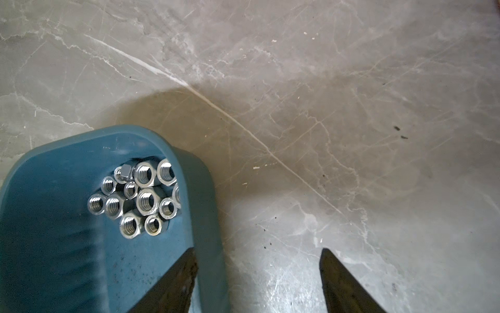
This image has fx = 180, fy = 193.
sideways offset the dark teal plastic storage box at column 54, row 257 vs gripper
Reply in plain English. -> About 7.7 inches left.
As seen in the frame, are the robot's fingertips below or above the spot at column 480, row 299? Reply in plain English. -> The robot's fingertips appear above the spot at column 480, row 299 in the frame.
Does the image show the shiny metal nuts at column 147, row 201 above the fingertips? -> Yes.
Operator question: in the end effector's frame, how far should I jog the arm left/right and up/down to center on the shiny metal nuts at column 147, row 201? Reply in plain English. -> To center the shiny metal nuts at column 147, row 201 on the tool axis, the gripper moves 4.2 inches left and 1.1 inches down.
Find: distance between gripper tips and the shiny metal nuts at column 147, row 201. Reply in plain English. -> That's about 5.2 inches.
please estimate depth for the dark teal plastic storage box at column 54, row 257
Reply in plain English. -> Roughly 6.8 inches from the viewpoint.
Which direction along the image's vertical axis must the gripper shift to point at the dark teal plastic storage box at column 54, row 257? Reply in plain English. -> Shift down, then it points at the dark teal plastic storage box at column 54, row 257.
